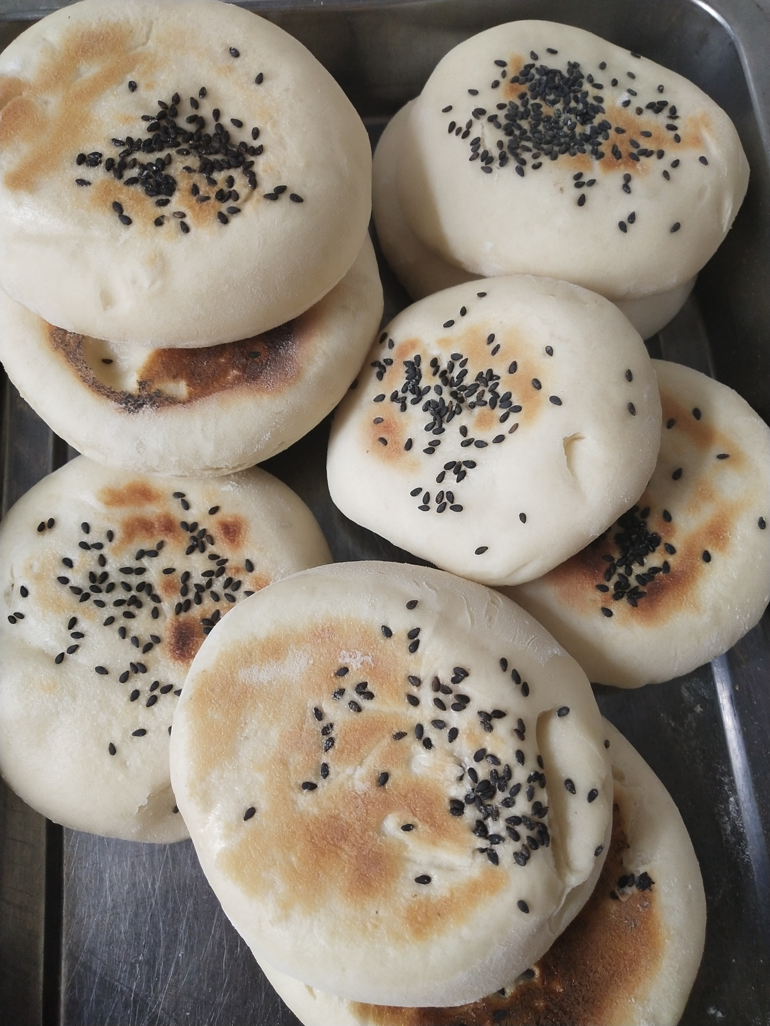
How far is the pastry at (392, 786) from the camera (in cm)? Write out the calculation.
Endpoints: (392, 562), (392, 1006)
Actual span ≈ 10.1 cm
Apparent span = 1006 - 562 = 444 px
Focal length ≈ 890 px
Distance from the camera = focal length * actual span / apparent span = 890 * 10.1 / 444 = 20.2 cm
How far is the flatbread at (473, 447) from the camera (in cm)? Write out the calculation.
Endpoints: (330, 430), (660, 428)
Actual span ≈ 8.9 cm
Apparent span = sqrt((660 - 330)^2 + (430 - 428)^2) = 330 px
Distance from the camera = focal length * actual span / apparent span = 890 * 8.9 / 330 = 24.0 cm
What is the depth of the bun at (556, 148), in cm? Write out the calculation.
Endpoints: (399, 168), (749, 168)
Actual span ≈ 10.2 cm
Apparent span = 749 - 399 = 350 px
Distance from the camera = focal length * actual span / apparent span = 890 * 10.2 / 350 = 25.9 cm
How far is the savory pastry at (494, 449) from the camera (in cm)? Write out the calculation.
Endpoints: (330, 430), (660, 430)
Actual span ≈ 8.9 cm
Apparent span = 660 - 330 = 330 px
Distance from the camera = focal length * actual span / apparent span = 890 * 8.9 / 330 = 24.0 cm
